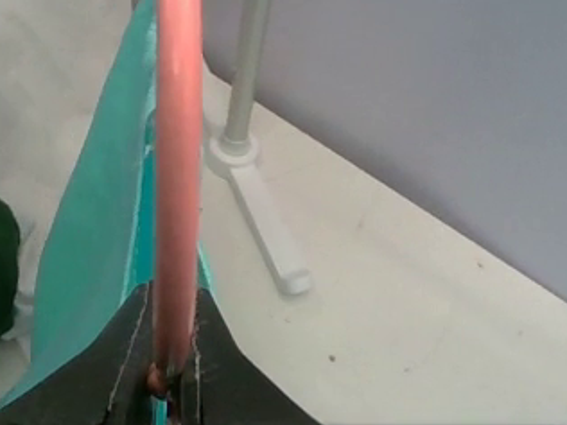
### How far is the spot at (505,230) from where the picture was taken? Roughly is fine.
The camera is 0.77 m from the spot at (505,230).

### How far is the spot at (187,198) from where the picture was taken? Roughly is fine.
The camera is 0.10 m from the spot at (187,198).

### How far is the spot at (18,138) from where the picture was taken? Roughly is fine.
The camera is 0.59 m from the spot at (18,138).

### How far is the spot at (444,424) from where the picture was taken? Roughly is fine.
The camera is 0.67 m from the spot at (444,424).

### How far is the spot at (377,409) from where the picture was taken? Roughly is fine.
The camera is 0.66 m from the spot at (377,409).

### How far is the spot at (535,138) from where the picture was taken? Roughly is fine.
The camera is 0.69 m from the spot at (535,138).

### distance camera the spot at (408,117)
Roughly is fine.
The depth is 0.76 m.

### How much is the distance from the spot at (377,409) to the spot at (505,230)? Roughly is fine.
About 0.25 m.

